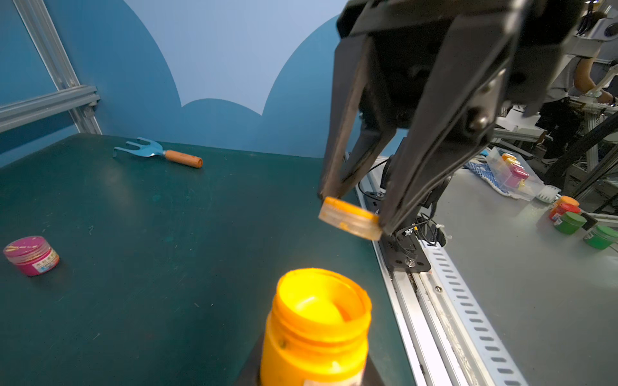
the orange lid at pixel (349, 219) depth (centimetres): 10.8
the open orange paint jar at pixel (318, 321) depth value (centimetres): 6.2
farther object (point (67, 238) | point (414, 132)): point (67, 238)
camera range to point (504, 257) (centimetres): 39.4
farther of point (113, 353) and point (65, 283): point (65, 283)
far object point (252, 248) vs point (293, 288): point (252, 248)
Euclidean the open orange paint jar at pixel (318, 321)–the orange lid at pixel (349, 219) (centimetres): 5.6
